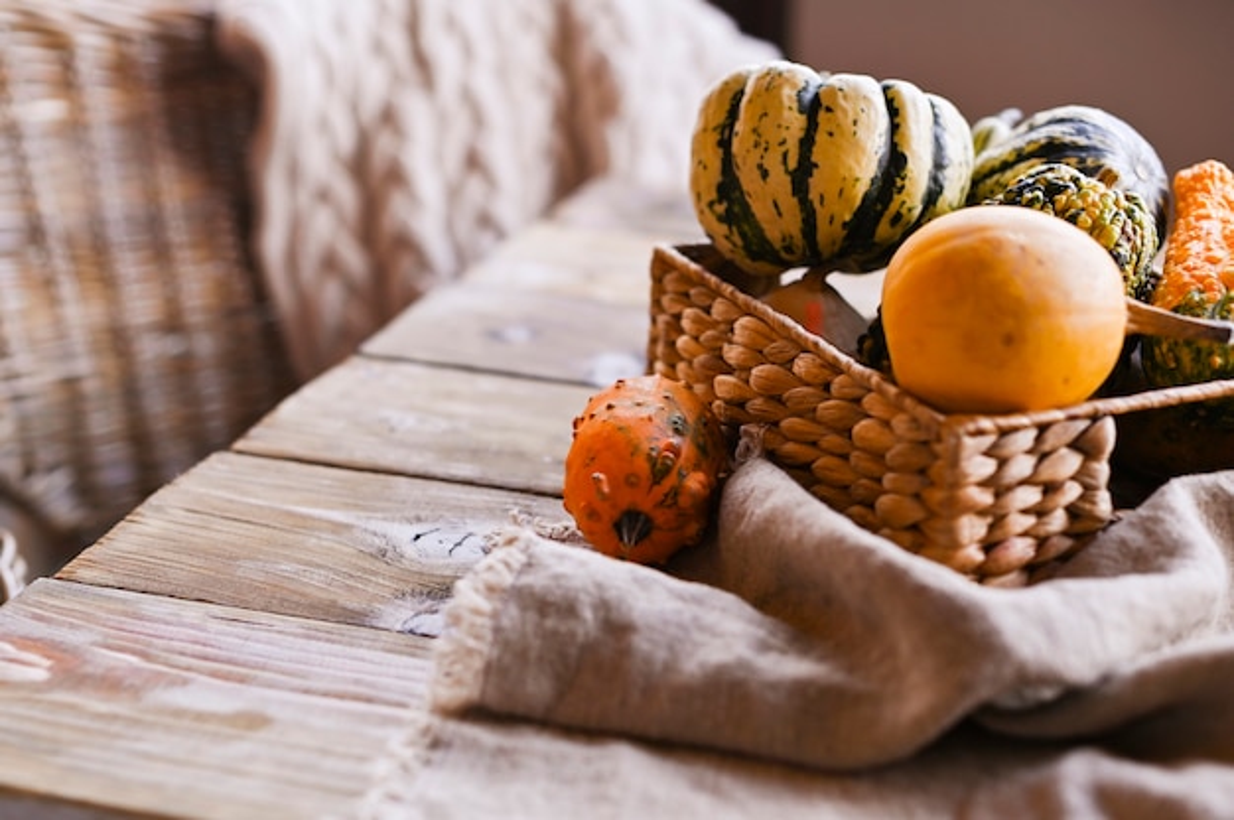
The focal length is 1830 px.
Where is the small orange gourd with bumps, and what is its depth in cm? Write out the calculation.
Pixel: (643, 468)
Opposite edges: (625, 558), (661, 377)
Span in the image = sqrt((661 - 625)^2 + (558 - 377)^2) = 185 px
Physical span: about 7.8 cm
Depth = focal length * physical span / span in the image = 1830 * 7.8 / 185 = 77.2 cm
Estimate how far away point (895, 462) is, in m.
0.730
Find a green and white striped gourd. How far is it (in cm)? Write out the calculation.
Pixel: (822, 166)
Opposite edges: (690, 174), (972, 156)
Span in the image = sqrt((972 - 690)^2 + (174 - 156)^2) = 283 px
Physical span: about 12.8 cm
Depth = focal length * physical span / span in the image = 1830 * 12.8 / 283 = 82.8 cm
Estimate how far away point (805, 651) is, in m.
0.704
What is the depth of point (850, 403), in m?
0.756
